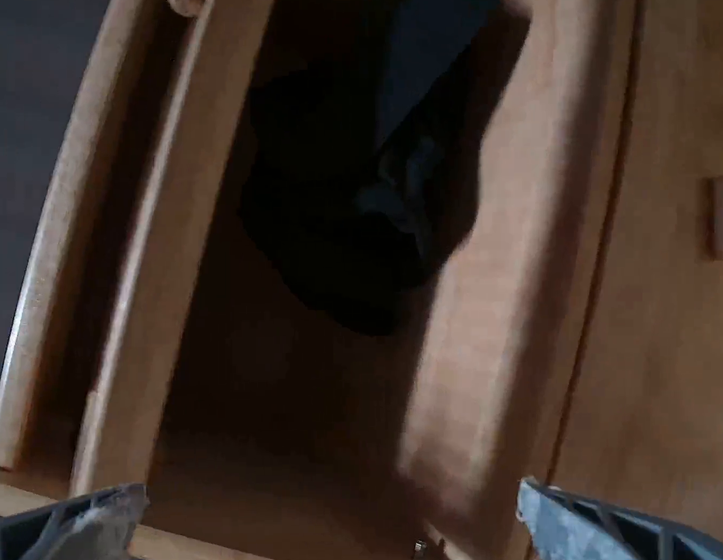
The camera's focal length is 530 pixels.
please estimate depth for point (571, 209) About 22.9 cm.
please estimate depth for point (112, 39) About 22.0 cm.
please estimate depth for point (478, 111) About 32.3 cm.
